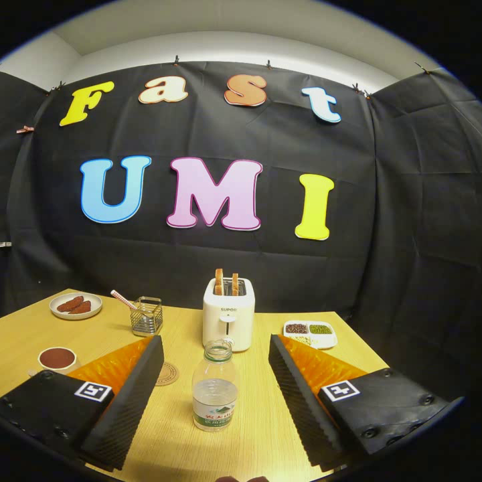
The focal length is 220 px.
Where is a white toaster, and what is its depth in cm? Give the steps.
Position in the image: (229, 310)
Edge pixels: (202, 312), (253, 315)
Size in pixels = sqrt((253 - 202)^2 + (315 - 312)^2) = 51 px
Real size ≈ 11.8 cm
Depth = focal length * real size / size in pixels = 220 * 11.8 / 51 = 50.9 cm
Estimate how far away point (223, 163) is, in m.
0.786
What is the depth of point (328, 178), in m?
0.796
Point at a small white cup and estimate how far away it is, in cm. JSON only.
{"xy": [54, 359], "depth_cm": 27.1}
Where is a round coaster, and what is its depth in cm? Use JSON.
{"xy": [167, 377], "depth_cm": 36.5}
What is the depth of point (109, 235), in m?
0.822
